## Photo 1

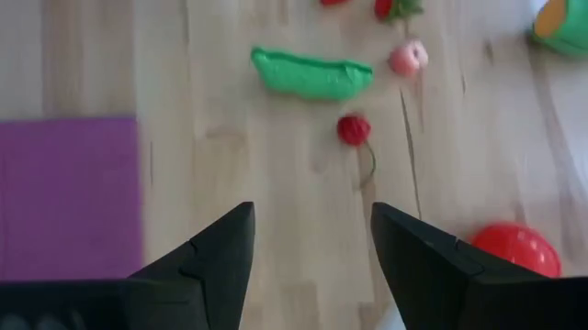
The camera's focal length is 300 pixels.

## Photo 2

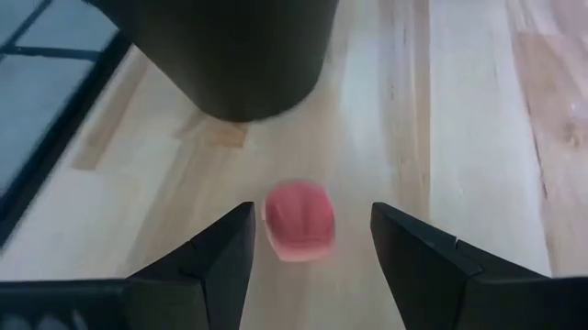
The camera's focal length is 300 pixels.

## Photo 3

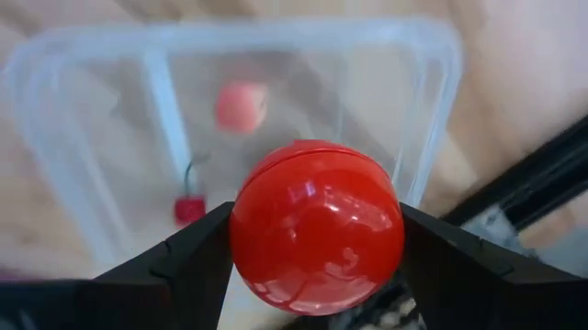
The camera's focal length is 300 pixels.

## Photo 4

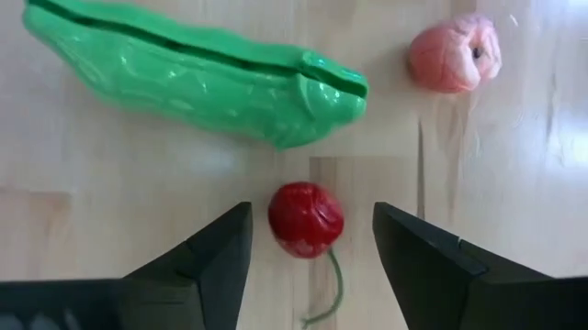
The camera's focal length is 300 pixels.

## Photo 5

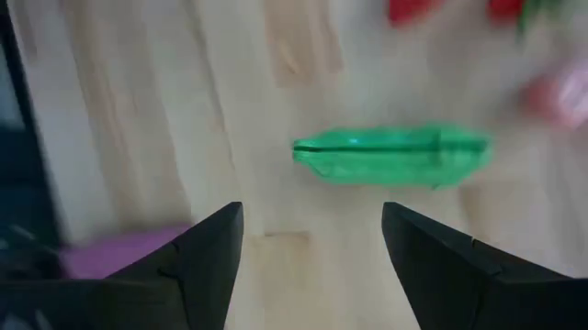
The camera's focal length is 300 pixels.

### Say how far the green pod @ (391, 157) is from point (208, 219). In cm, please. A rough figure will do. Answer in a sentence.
That's roughly 10 centimetres.

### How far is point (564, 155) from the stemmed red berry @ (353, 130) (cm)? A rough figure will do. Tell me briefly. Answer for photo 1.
About 18 centimetres apart.

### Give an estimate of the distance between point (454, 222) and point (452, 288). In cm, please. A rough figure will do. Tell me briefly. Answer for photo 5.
Around 11 centimetres.

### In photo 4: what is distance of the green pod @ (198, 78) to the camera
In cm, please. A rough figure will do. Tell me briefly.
About 8 centimetres from the camera.

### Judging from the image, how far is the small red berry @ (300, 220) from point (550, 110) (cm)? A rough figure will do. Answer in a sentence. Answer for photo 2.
I get 14 centimetres.

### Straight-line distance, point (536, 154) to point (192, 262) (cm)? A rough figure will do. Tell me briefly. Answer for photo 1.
Close to 29 centimetres.

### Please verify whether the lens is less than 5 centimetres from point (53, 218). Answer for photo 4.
no

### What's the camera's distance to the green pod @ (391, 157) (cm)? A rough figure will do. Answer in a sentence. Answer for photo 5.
I'd say 15 centimetres.

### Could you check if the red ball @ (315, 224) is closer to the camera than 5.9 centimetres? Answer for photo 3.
no

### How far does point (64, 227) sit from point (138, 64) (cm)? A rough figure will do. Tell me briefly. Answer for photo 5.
Straight line: 17 centimetres.

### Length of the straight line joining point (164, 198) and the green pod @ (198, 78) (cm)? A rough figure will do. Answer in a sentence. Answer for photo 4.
It comes to 5 centimetres.

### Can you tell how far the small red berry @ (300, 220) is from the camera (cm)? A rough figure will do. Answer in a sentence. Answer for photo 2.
The camera is 12 centimetres from the small red berry @ (300, 220).

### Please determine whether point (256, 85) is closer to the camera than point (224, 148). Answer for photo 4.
yes

